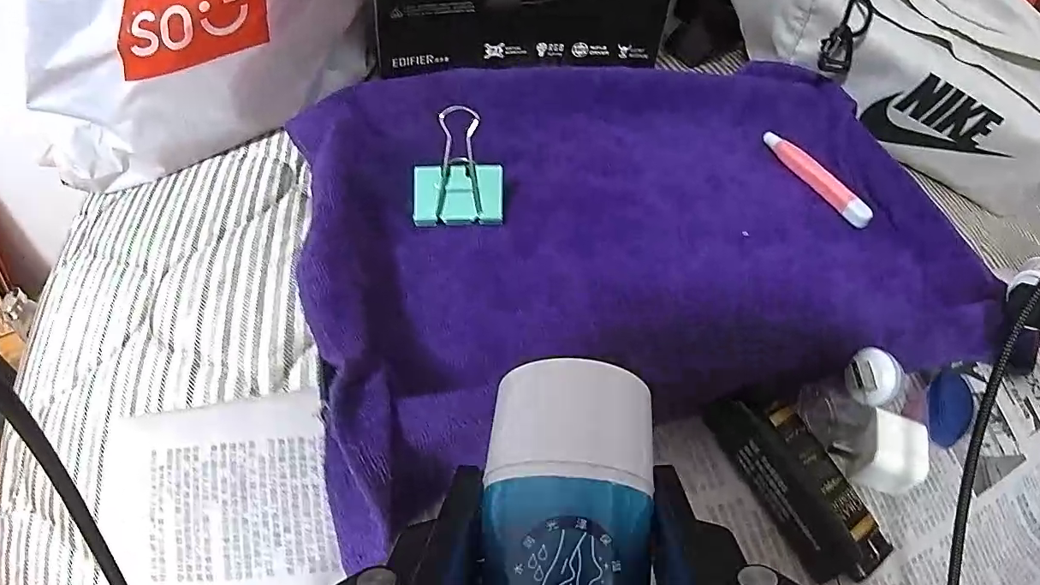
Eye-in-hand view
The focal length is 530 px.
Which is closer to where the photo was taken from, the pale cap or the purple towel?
pale cap
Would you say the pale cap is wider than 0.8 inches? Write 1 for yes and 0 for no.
1
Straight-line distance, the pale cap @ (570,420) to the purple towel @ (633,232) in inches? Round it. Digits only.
7
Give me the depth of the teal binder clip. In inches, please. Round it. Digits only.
9
